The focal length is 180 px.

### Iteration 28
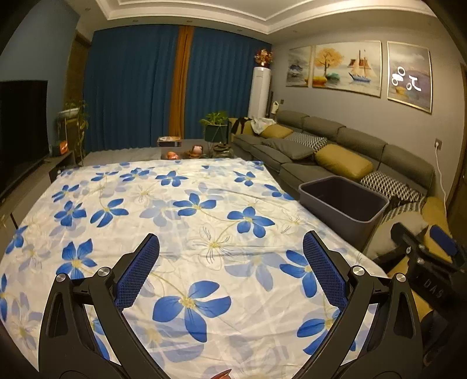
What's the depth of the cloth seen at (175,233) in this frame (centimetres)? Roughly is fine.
29 cm
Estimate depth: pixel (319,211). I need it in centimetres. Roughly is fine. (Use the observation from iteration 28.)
34 cm

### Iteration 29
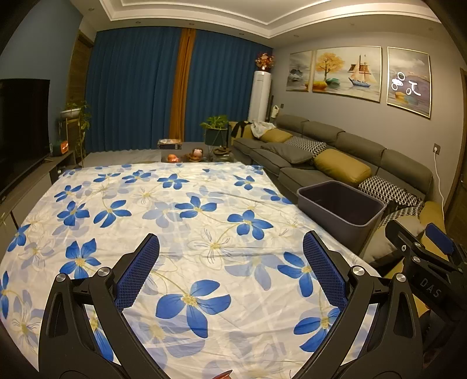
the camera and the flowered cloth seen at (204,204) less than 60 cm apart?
Yes
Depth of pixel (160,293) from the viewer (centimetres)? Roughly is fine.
21 cm
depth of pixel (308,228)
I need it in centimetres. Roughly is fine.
34 cm
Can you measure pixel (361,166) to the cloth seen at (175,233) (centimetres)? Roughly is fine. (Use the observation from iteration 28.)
176 cm
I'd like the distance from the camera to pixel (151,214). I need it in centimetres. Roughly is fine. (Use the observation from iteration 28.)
34 cm
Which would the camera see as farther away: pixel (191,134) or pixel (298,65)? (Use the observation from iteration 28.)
Pixel (191,134)
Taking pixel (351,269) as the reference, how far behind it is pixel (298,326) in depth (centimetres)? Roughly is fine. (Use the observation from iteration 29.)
10 cm
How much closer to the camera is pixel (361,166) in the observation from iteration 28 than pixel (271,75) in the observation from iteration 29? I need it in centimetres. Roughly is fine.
158 cm
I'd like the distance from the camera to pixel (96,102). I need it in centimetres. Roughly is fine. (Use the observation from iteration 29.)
225 cm
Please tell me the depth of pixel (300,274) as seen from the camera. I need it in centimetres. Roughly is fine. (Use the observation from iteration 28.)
22 cm
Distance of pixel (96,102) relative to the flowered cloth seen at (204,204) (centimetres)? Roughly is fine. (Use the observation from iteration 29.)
338 cm
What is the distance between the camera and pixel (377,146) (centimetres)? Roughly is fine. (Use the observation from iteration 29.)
138 cm
